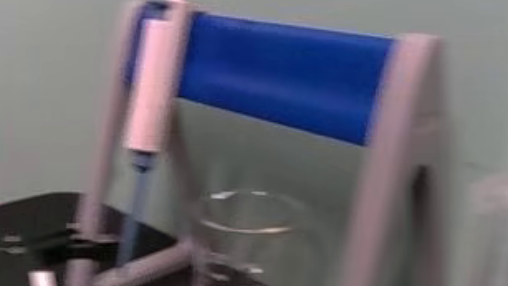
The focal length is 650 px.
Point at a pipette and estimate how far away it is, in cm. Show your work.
Location: (158, 71)
Edge pixels: (127, 119), (167, 126)
Span in the image = sqrt((167 - 127)^2 + (126 - 119)^2) = 41 px
Physical span: about 3.2 cm
Depth = focal length * physical span / span in the image = 650 * 3.2 / 41 = 50.7 cm
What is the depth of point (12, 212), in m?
0.784
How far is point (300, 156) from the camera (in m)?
0.587
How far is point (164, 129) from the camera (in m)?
0.518
